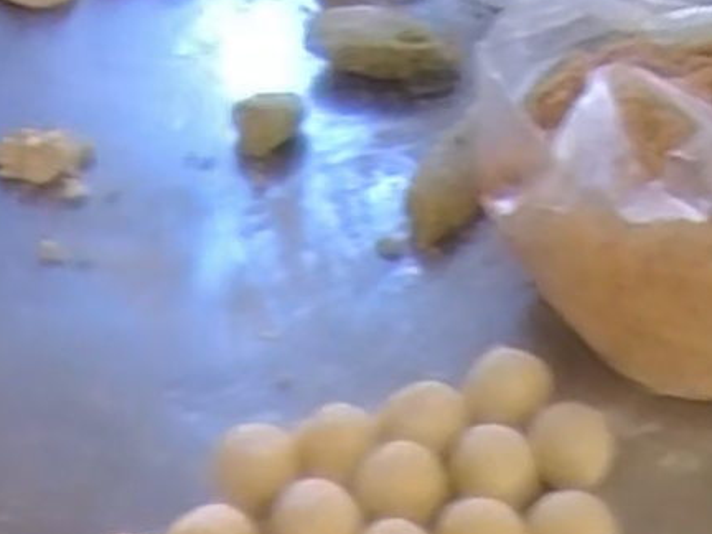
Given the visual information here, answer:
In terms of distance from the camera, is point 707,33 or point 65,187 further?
point 65,187

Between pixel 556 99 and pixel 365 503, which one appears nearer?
pixel 365 503

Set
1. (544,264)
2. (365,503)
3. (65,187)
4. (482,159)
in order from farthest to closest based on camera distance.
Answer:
(65,187), (482,159), (544,264), (365,503)

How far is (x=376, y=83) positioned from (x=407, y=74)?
2.5 cm

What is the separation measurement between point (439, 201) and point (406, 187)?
0.154ft

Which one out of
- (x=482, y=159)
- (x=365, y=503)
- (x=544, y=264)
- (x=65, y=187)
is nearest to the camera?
(x=365, y=503)

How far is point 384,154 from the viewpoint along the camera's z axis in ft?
2.60

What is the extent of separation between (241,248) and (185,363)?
10.2 centimetres

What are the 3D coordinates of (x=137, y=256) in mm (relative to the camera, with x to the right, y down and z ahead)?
(-134, -6, 728)

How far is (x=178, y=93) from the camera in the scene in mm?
855

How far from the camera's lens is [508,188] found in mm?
631

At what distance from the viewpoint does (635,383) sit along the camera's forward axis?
610 mm

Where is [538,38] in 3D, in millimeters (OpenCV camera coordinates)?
(117, -147, 707)

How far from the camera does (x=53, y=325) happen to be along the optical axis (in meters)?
0.68

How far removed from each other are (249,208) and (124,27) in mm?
276

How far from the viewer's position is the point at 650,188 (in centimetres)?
59.8

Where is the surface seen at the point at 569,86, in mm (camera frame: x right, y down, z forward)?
(135, -115, 696)

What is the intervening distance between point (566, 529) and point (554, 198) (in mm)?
184

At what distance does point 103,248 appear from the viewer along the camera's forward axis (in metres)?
0.74

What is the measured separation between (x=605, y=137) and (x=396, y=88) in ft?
0.86

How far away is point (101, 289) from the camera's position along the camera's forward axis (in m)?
0.70

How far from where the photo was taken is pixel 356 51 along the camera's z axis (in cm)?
84.6
